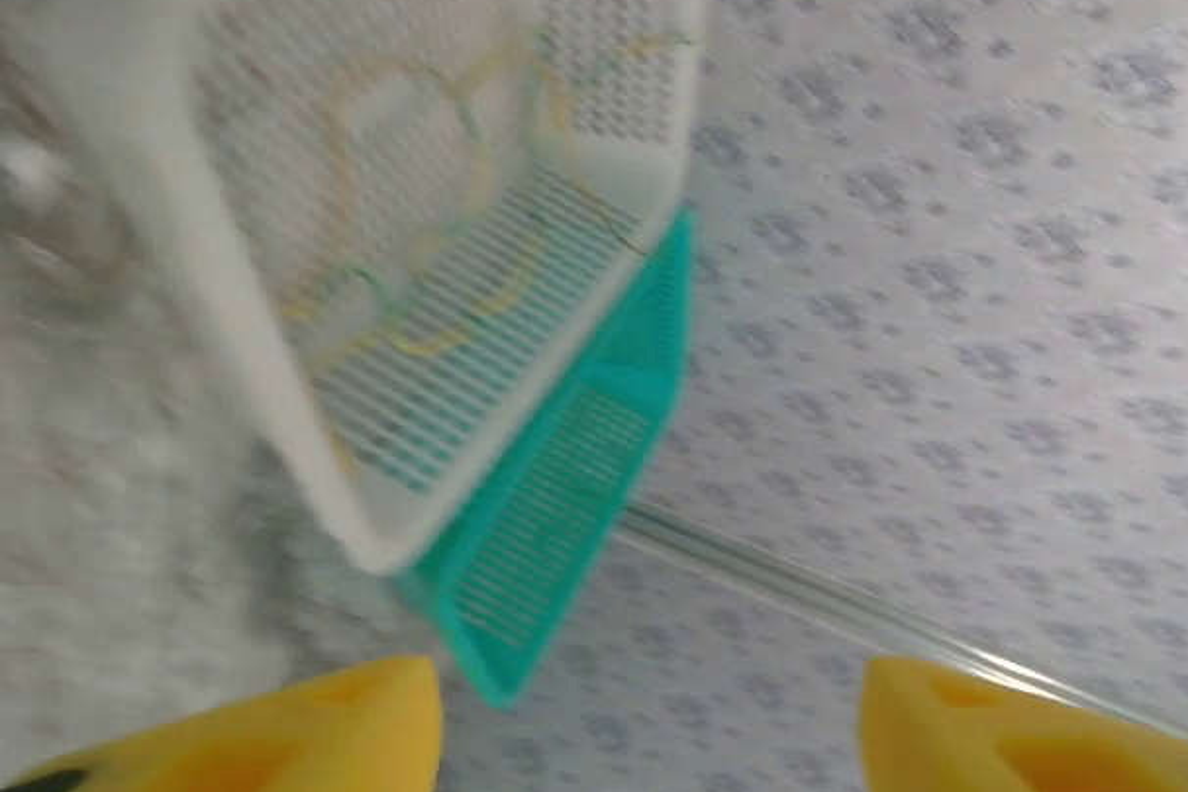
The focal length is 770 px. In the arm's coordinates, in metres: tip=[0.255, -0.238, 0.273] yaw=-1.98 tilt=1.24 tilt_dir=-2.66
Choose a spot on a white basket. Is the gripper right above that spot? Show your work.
White basket: at (255, 391)
Going straight down, the gripper lands: left of the image
Offset right in the image ~ 0.045 m
Offset up in the image ~ -0.103 m
Image right, in the arm's axes = (cos(yaw), sin(yaw)) = (cos(-1.98), sin(-1.98)) = (-0.398, -0.917)
Image up, in the arm's axes = (-sin(yaw), cos(yaw)) = (0.917, -0.398)
Move = offset right * image right + offset up * image up = 0.045 * (-0.398, -0.917) + (-0.103) * (0.917, -0.398) = (-0.112, 0.000) m
Goal = tip + move = (0.255, -0.238) + (-0.112, 0.000) = (0.143, -0.238) m
Length of the move = sqrt((-0.112)**2 + 0.000**2) = 0.112 m
Lined up (within 0.02 m)? 0.112 >= 0.02, so no
